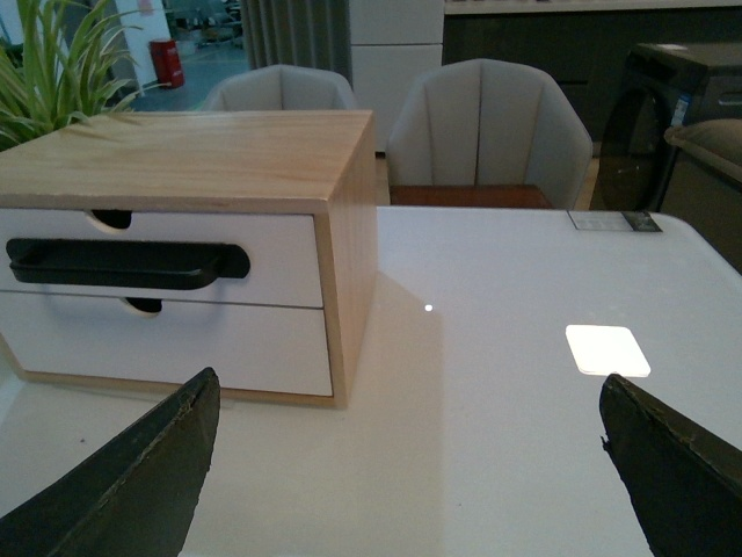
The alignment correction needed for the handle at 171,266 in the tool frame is 0.153 m left and 0.086 m down.
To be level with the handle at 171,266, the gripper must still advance 0.218 m.
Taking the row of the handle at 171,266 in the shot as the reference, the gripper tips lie below it.
